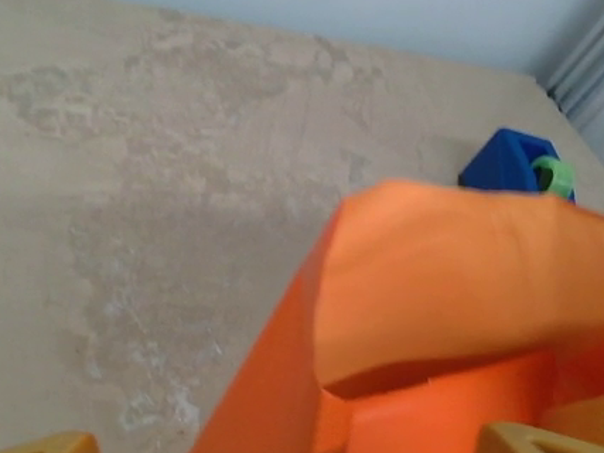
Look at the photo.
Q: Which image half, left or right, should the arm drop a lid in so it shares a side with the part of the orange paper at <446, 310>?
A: Right.
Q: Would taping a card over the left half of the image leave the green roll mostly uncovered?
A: Yes.
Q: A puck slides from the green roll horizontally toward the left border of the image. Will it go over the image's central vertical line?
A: Yes.
